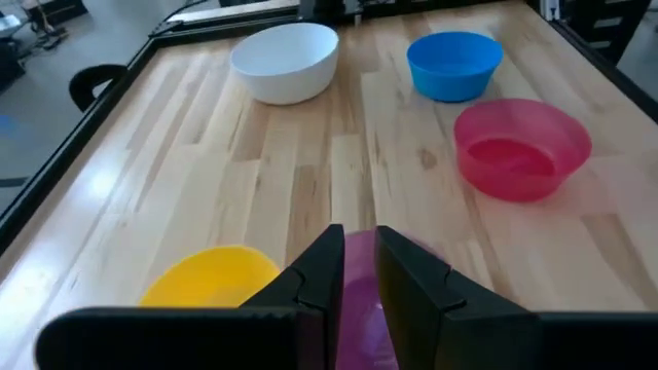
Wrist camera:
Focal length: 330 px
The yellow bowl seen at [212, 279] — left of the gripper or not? Yes.
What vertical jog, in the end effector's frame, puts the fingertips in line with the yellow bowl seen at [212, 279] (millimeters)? down: 112
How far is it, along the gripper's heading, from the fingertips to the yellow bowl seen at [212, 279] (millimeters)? 140
